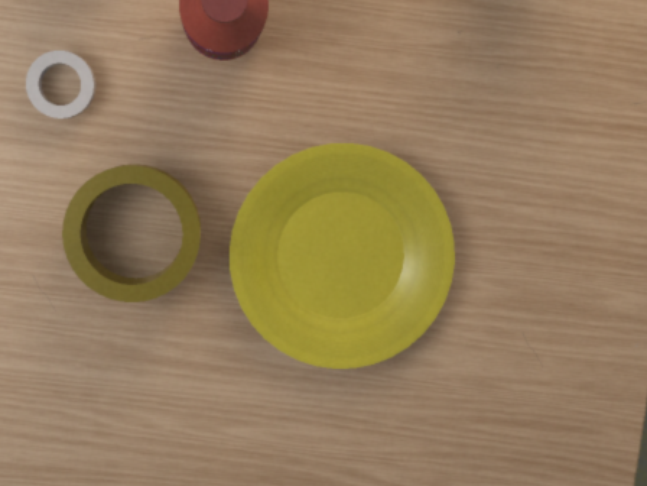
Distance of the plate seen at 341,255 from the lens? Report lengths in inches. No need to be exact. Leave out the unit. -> 42
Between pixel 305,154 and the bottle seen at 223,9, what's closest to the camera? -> bottle seen at 223,9
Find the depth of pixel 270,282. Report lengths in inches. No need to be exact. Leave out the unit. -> 41
